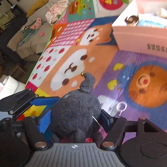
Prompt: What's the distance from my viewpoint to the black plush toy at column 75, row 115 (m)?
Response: 0.109 m

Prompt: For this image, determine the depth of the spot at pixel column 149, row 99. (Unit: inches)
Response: 6.4 in

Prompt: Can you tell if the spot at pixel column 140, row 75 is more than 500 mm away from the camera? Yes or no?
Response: no

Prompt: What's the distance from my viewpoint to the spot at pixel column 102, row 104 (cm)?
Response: 20.1 cm

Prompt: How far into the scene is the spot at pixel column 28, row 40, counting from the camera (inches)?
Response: 55.6 in

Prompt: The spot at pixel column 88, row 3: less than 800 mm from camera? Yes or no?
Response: yes

